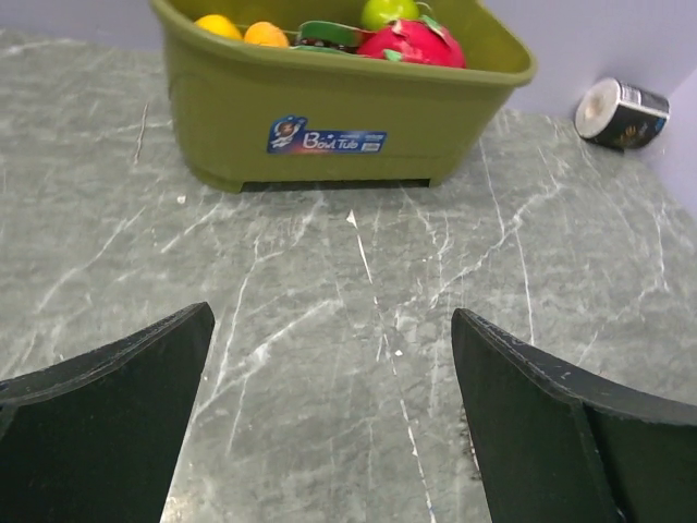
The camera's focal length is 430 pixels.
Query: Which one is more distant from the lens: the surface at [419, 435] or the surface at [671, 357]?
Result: The surface at [671, 357].
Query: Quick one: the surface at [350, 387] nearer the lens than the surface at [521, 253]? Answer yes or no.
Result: Yes.
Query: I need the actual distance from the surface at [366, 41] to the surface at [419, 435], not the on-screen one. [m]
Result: 0.379 m.
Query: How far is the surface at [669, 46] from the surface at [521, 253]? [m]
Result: 0.505 m.
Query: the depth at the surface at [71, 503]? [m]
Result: 0.077 m.
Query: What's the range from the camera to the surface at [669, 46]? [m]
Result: 0.697 m.
